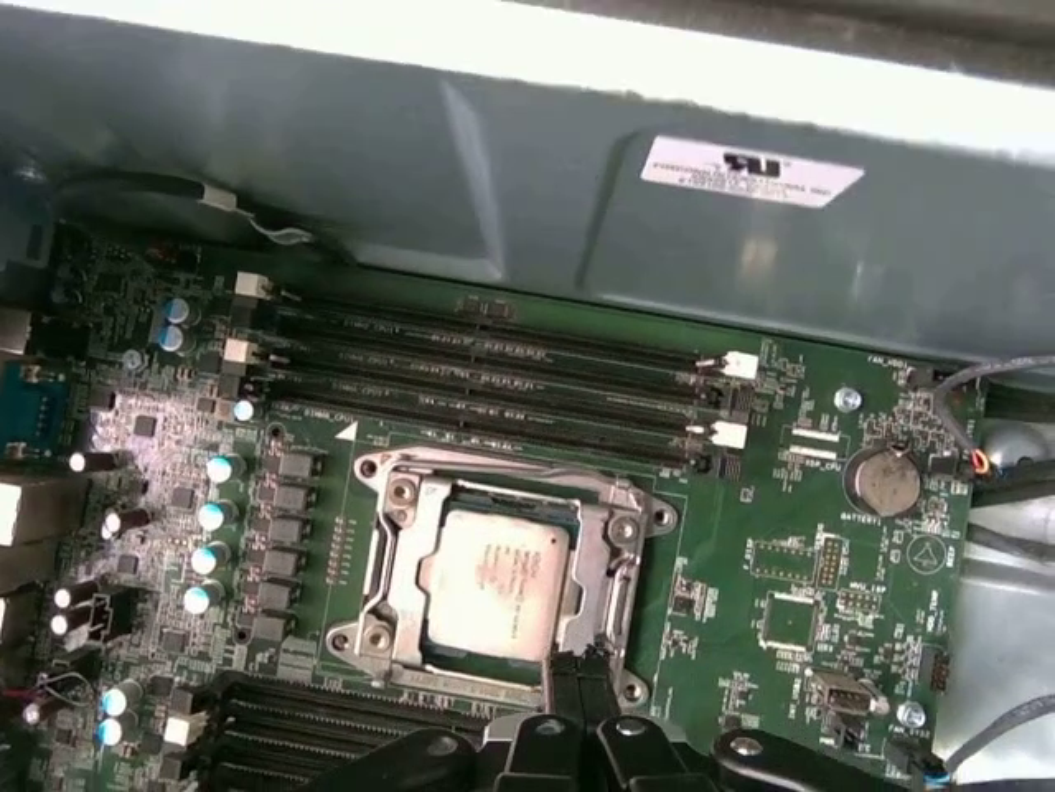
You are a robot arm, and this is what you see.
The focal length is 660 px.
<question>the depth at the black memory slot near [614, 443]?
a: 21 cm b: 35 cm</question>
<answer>a</answer>
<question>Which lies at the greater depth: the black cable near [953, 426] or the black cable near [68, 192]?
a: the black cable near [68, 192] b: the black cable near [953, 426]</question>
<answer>b</answer>
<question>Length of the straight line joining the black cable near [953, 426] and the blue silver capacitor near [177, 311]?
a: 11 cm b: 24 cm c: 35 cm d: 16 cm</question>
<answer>b</answer>
